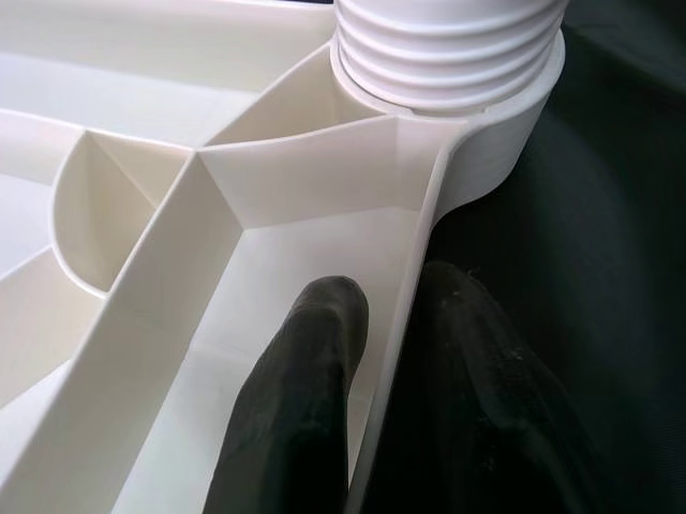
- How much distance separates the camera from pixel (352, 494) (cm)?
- It's roughly 6.4cm from the lens.
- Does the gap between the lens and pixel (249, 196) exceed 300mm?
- no
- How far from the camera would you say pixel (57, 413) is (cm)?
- It's roughly 9.1cm from the lens.
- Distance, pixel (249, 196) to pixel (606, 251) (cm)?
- I get 10.9cm.
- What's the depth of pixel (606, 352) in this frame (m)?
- Around 0.111m.
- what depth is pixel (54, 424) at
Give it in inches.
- About 3.6in from the camera.
